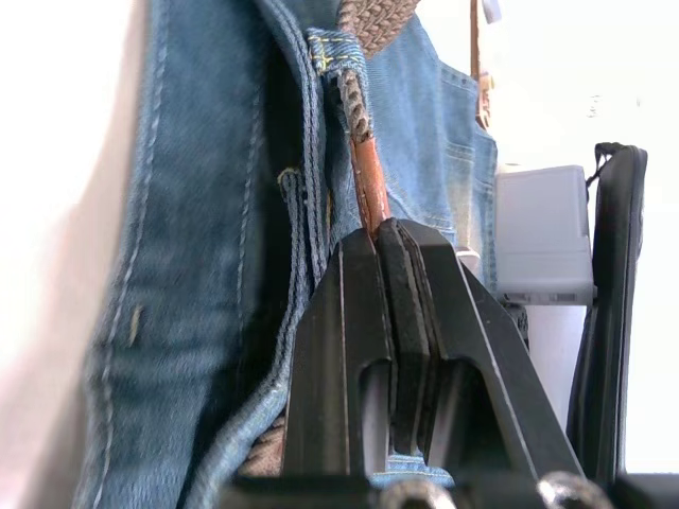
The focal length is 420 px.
Could you estimate how far the spot at pixel column 623, row 341 is from the camera? Answer in centimeters.
=> 39.3 centimetres
The spot at pixel column 75, row 156 and the spot at pixel column 585, row 120: which is further from the camera?
=> the spot at pixel column 585, row 120
Depth of the spot at pixel column 59, row 310 from the viewer? Answer in centimeters.
=> 8.4 centimetres
Estimate depth: the spot at pixel column 142, row 239. Answer in centimeters.
=> 9.7 centimetres
Quick one: depth of the spot at pixel column 28, row 273? Answer in centimeters.
=> 8.0 centimetres
